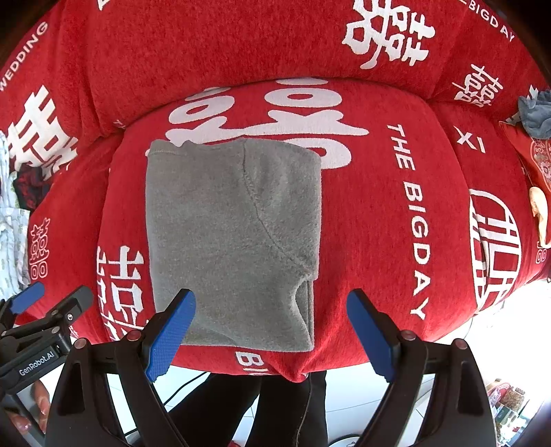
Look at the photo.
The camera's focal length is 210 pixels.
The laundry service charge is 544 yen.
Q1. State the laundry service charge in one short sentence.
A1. The laundry service charge is 544 yen.

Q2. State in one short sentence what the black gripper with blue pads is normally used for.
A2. It is normally used for grasping and holding objects.

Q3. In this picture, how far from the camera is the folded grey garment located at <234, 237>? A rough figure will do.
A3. I'd say 23 centimeters.

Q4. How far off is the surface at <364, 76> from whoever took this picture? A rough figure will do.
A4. Looks like 30 centimeters.

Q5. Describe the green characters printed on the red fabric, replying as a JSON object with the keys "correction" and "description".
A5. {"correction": "The characters are white, not green.", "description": "White East Asian characters printed on red fabric."}

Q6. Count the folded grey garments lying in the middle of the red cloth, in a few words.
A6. One folded garment.

